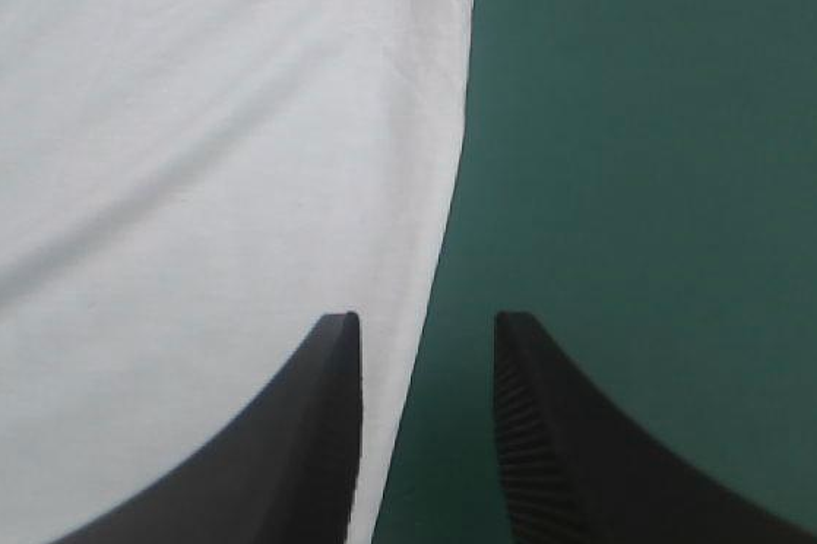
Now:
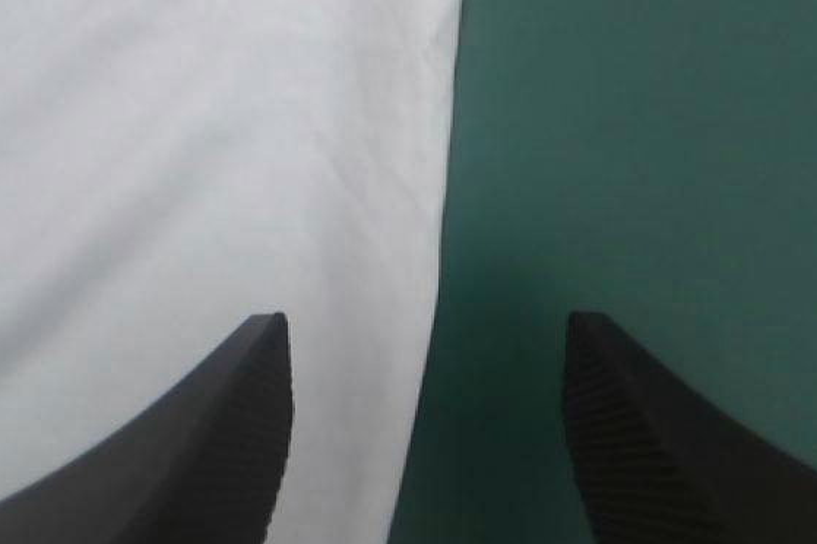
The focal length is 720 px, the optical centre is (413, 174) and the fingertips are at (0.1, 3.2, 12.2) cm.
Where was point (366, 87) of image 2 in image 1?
[416, 17]
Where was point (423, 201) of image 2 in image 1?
[455, 79]
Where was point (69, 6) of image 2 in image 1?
out of view
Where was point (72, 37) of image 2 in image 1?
out of view
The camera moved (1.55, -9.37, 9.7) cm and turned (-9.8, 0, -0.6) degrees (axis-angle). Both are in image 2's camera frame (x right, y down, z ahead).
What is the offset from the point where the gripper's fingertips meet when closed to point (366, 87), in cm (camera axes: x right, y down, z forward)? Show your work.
In image 1: (416, 17)
Lens distortion: small
With the camera's turn undone = (416, 17) rotated by (9.8, 0, 0.6) degrees = (419, -118)
Parallax in y = -118 - 87 = -205 px
Pixels from centre = -118 - 174 = -292 px
Depth = (focal length * move down - pixels from centre * move ahead) / parallax = (720 * (-9.37) - (-292) * 9.7) / (-205) = (-6746.4 - (-2832.4)) / (-205) = -3914 / (-205) = 19.1 cm
Right of the camera = (x - centre x) * depth / focal length = (366 - 413) * 19.1 / 720 = -1.2 cm
Down from the camera = (y - centre y) * depth / focal length = (87 - 174) * 19.1 / 720 = -2.3 cm
Offset = (right, down, depth) - fingertips = (-1.2, -2.3, 19.1) - (0.1, 3.2, 12.2) = (-1.3, -5.5, 6.9) cm
Is that point where the fingertips would close? no
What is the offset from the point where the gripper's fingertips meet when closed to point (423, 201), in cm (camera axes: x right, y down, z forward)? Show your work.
In image 1: (455, 79)
Lens distortion: small
With the camera's turn undone = (455, 79) rotated by (9.8, 0, 0.6) degrees = (458, -50)
Parallax in y = -50 - 201 = -251 px
Pixels from centre = -50 - 174 = -224 px
Depth = (focal length * move down - pixels from centre * move ahead) / parallax = (720 * (-9.37) - (-224) * 9.7) / (-251) = (-6746.4 - (-2172.8)) / (-251) = -4573.6 / (-251) = 18.2 cm
Right of the camera = (x - centre x) * depth / focal length = (423 - 413) * 18.2 / 720 = 0.3 cm
Down from the camera = (y - centre y) * depth / focal length = (201 - 174) * 18.2 / 720 = 0.7 cm
Offset = (right, down, depth) - fingertips = (0.3, 0.7, 18.2) - (0.1, 3.2, 12.2) = (0.2, -2.5, 6.0) cm
Is that point where the fingertips would close? no
